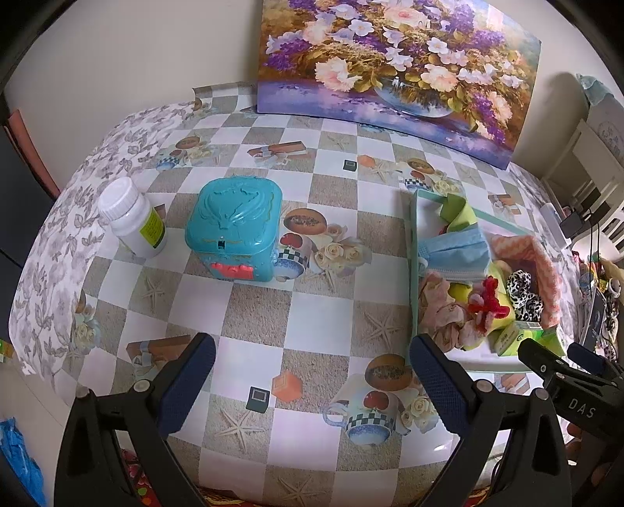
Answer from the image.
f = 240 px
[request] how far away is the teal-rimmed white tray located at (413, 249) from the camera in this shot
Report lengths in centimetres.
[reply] 26.8 centimetres
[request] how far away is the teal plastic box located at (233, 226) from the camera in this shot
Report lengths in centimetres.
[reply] 18.5 centimetres
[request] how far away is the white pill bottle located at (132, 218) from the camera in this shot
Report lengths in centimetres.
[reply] 20.1 centimetres
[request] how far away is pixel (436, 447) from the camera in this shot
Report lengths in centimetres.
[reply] 18.0 centimetres
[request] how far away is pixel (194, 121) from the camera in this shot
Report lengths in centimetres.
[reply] 40.5 centimetres
